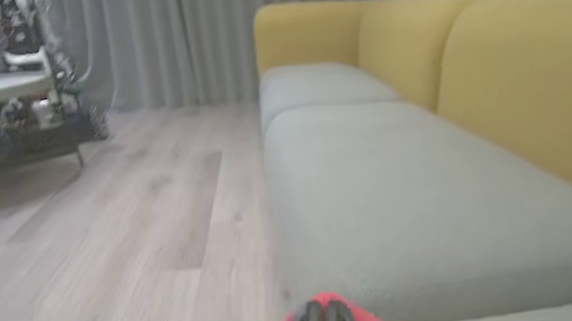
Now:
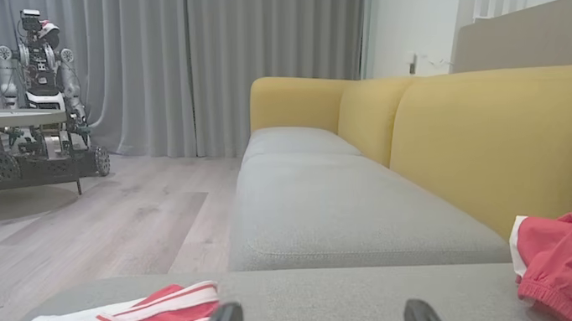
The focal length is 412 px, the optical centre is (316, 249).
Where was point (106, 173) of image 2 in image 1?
[106, 135]
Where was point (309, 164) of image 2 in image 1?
[356, 125]
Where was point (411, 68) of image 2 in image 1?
out of view
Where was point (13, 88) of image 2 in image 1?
out of view
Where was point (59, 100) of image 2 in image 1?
[41, 58]
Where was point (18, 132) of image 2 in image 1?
[3, 100]
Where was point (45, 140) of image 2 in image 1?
[34, 106]
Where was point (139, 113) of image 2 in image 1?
[130, 60]
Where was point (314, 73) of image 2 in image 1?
out of view
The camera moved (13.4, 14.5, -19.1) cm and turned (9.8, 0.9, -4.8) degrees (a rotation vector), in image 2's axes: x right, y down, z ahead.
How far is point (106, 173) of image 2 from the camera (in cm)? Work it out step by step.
In image 1: (106, 135)
Lens distortion: small
Corrected for the turn = (106, 135) rotated by (-9.8, -0.9, 4.8) degrees = (112, 191)
Parallax in y = 191 - 173 = 18 px
Pixels from centre = 191 - 249 = -58 px
Depth = (focal length * move down - pixels from centre * move ahead) / parallax = (412 * 14.5 - (-58) * (-19.1)) / 18 = (5974 - 1107.8) / 18 = 4866.2 / 18 = 270.3 cm
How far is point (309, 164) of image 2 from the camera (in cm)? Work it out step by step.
In image 1: (356, 125)
Lens distortion: small
Corrected for the turn = (356, 125) rotated by (-9.8, -0.9, 4.8) degrees = (355, 202)
Parallax in x = 355 - 309 = 46 px
Pixels from centre = 355 - 316 = 39 px
Depth = (focal length * move right - pixels from centre * move ahead) / parallax = (412 * 13.4 - 39 * (-19.1)) / 46 = (5520.8 - (-744.9)) / 46 = 6265.7 / 46 = 136.2 cm
